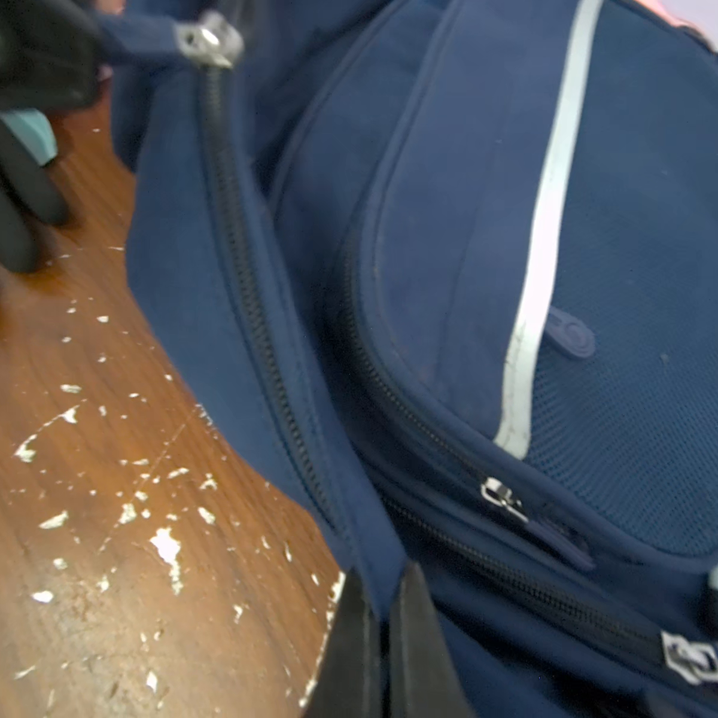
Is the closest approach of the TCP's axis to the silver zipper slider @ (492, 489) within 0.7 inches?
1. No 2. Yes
1.
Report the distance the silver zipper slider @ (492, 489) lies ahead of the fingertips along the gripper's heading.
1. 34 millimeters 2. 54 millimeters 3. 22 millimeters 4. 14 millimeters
1.
